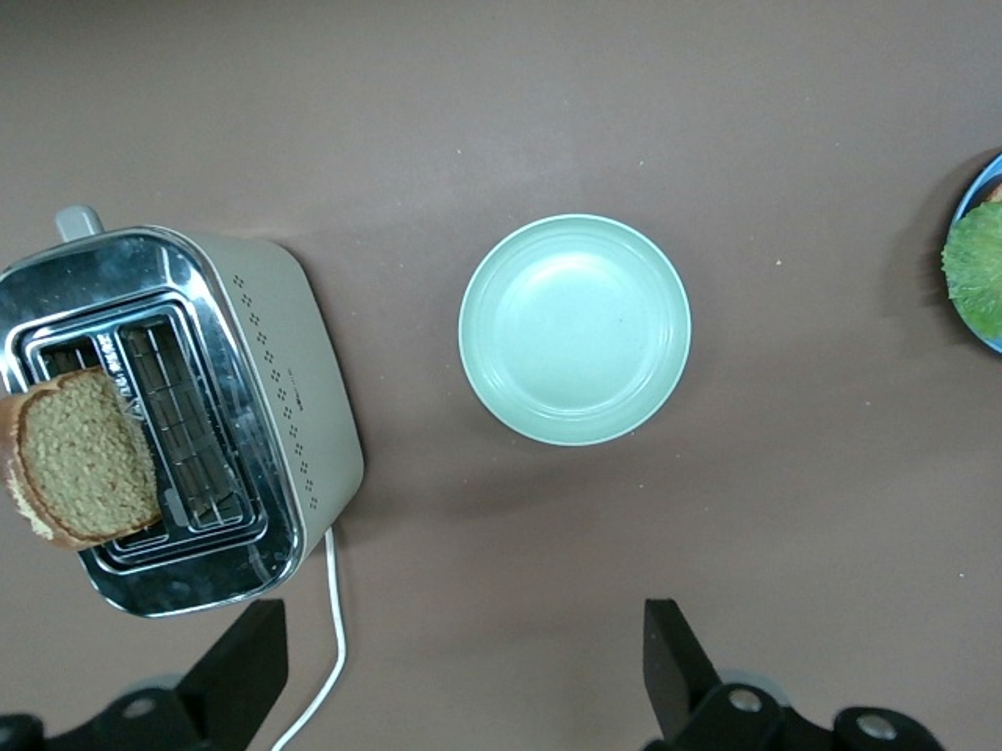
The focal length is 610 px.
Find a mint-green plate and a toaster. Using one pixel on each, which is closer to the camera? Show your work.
Mint-green plate: pixel (575, 327), depth ≈ 53.8 cm
Toaster: pixel (290, 391), depth ≈ 42.4 cm
Compare the depths: 42.4 < 53.8
Answer: toaster
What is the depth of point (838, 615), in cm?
58.6
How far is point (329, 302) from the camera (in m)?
0.546
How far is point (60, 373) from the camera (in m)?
0.381
